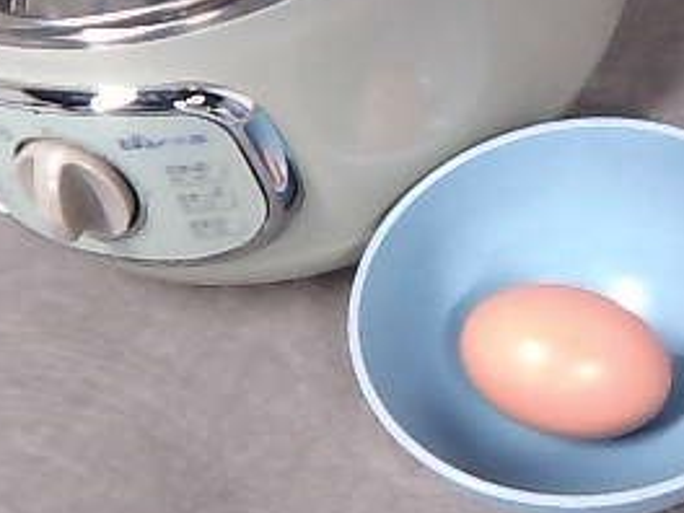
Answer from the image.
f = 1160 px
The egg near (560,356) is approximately 56 mm in width.
